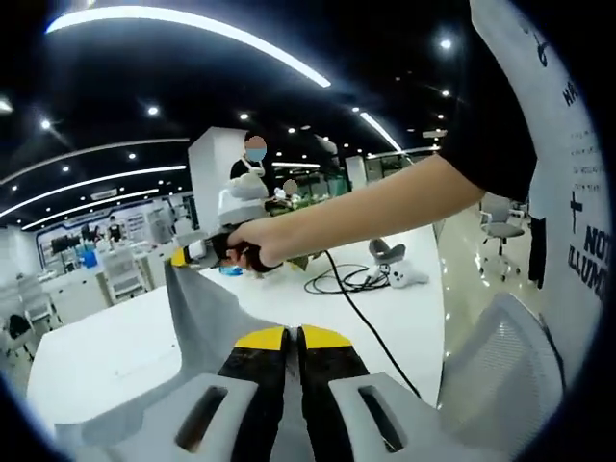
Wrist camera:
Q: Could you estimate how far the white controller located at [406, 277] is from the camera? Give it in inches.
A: 22.4 inches or so.
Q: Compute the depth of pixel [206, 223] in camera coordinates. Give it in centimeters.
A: Approximately 364.9 centimeters.
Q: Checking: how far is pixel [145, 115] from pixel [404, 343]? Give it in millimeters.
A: They're about 3857 millimeters apart.
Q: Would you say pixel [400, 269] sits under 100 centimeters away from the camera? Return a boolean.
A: True
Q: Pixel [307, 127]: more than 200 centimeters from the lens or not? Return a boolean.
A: True
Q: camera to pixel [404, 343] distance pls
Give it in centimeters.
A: Depth: 34.5 centimeters.
